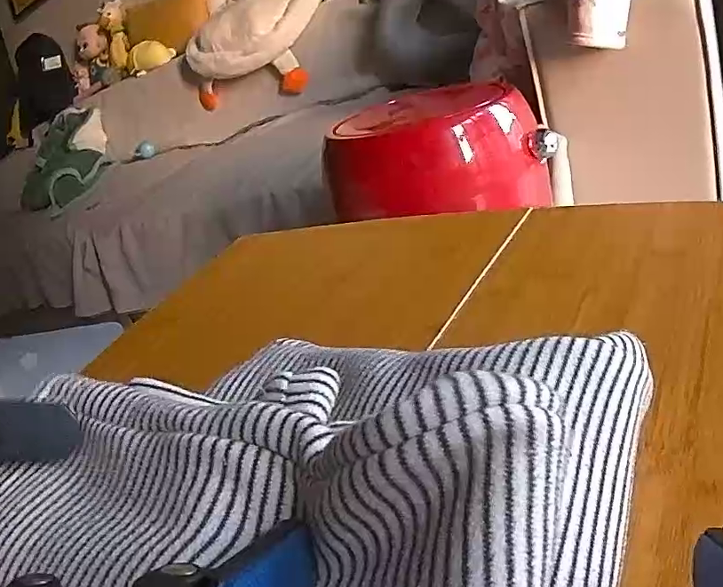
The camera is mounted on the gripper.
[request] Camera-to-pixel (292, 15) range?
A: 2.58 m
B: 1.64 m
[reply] B
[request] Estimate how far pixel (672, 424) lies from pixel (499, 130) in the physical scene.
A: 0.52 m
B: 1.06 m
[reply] A
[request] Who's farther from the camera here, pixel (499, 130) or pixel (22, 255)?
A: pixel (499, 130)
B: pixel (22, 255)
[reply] B
